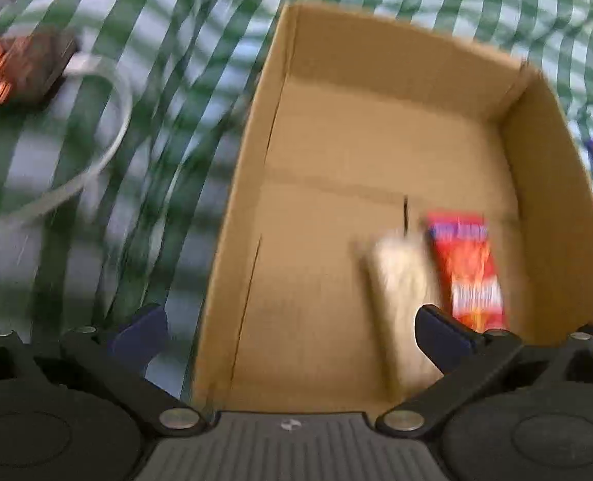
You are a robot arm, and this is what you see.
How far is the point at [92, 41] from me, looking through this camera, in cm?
About 24.0 centimetres.
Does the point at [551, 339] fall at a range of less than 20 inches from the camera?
yes
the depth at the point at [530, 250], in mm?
Maybe 327 millimetres.
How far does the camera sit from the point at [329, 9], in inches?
Its depth is about 12.3 inches.
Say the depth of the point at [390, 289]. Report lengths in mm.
Estimated at 275 millimetres.
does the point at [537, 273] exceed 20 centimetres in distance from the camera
yes
